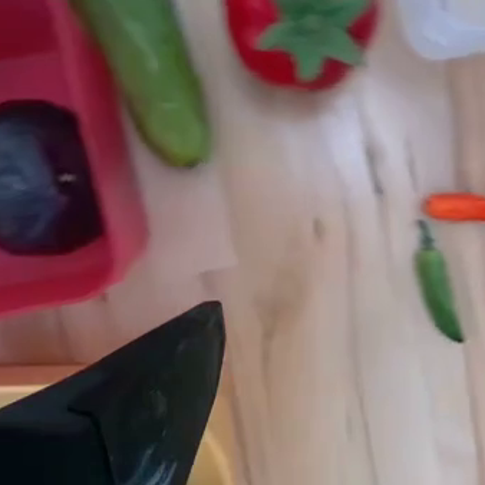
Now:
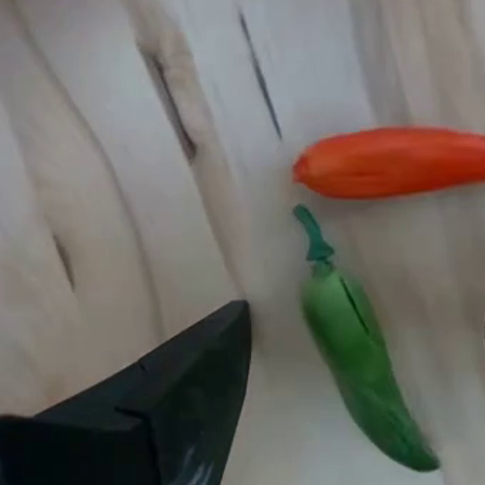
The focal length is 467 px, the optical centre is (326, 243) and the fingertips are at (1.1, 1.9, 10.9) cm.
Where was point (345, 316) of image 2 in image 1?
[436, 267]
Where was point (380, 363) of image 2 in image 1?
[447, 289]
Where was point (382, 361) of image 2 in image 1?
[448, 288]
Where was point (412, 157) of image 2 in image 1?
[468, 205]
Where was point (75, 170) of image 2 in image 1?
[329, 194]
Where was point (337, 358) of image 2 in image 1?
[428, 284]
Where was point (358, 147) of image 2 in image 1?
[447, 199]
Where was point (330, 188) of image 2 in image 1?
[434, 214]
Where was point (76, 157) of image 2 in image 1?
[331, 189]
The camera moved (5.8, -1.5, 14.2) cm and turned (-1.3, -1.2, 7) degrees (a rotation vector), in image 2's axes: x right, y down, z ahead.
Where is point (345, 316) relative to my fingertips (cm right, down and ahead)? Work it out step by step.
Match in image 1: (436, 267)
Lens distortion: small
Corrected for the turn = (436, 267) rotated by (1.3, 1.2, -7) degrees = (448, 242)
Parallax in x = 448 - 345 = 103 px
Pixels from centre = 448 - 326 = 122 px
Depth = (focal length * move right - pixels from centre * move ahead) / parallax = (467 * 5.8 - 122 * 14.2) / 103 = (2708.6 - 1732.4) / 103 = 976.2 / 103 = 9.5 cm
Right of the camera = (x - centre x) * depth / focal length = (345 - 326) * 9.5 / 467 = 0.4 cm
Down from the camera = (y - centre y) * depth / focal length = (316 - 243) * 9.5 / 467 = 1.5 cm
From the fingertips = (right, down, depth) - fingertips = (0.4, 1.5, 9.5) - (1.1, 1.9, 10.9) = (-0.7, -0.4, -1.4) cm
Between the fingers? yes
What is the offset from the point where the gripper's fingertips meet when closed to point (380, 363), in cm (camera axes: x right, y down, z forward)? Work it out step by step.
Match in image 1: (447, 289)
Lens distortion: small
Corrected for the turn = (447, 289) rotated by (1.3, 1.2, -7) degrees = (461, 263)
Parallax in y = 263 - 363 = -100 px
Pixels from centre = 263 - 243 = 20 px
Depth = (focal length * move down - pixels from centre * move ahead) / parallax = (467 * (-1.5) - 20 * 14.2) / (-100) = (-700.5 - 284) / (-100) = -984.5 / (-100) = 9.8 cm
Right of the camera = (x - centre x) * depth / focal length = (380 - 326) * 9.8 / 467 = 1.1 cm
Down from the camera = (y - centre y) * depth / focal length = (363 - 243) * 9.8 / 467 = 2.5 cm
From the fingertips = (right, down, depth) - fingertips = (1.1, 2.5, 9.8) - (1.1, 1.9, 10.9) = (0.0, 0.6, -1.1) cm
Between the fingers? yes
